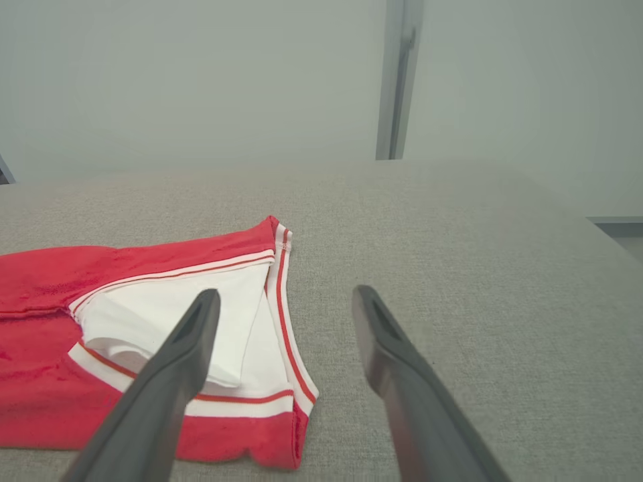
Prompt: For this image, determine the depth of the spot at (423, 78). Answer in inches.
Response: 28.7 inches

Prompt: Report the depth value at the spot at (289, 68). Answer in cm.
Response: 70.5 centimetres

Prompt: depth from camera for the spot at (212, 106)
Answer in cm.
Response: 73.8 centimetres

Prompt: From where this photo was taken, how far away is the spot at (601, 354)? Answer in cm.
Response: 22.7 centimetres

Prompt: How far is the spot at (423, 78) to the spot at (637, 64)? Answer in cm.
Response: 42.8 centimetres

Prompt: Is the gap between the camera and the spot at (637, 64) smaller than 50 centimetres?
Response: no

